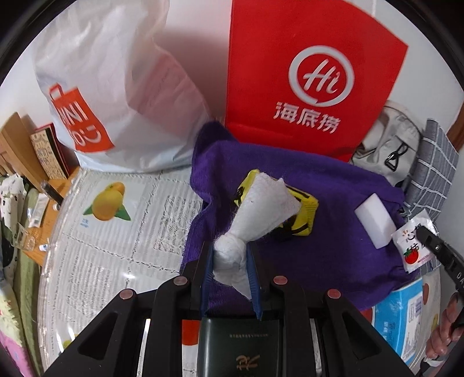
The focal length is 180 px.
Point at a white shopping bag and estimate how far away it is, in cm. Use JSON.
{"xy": [124, 105], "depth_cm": 12.0}
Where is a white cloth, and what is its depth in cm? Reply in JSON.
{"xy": [268, 204], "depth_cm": 11.7}
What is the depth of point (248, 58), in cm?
15.3
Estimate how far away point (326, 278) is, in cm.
18.9
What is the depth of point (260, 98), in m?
0.199
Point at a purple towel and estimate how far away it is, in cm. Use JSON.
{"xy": [339, 255], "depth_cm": 20.5}
